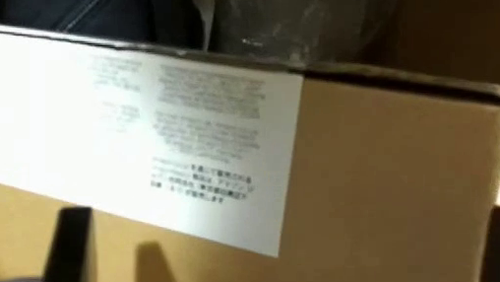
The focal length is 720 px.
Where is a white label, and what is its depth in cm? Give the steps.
Position in the image: (140, 134)
Opposite edges: (101, 210), (124, 52)
Apparent size = √((124 - 101)² + (210 - 52)²) = 160 px
True size ≈ 4.7 cm
Distance from the camera = focal length × true size / apparent size = 720 × 4.7 / 160 = 21.1 cm
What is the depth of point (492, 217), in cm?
15.7
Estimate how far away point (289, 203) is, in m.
0.19
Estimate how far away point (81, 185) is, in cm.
21.4
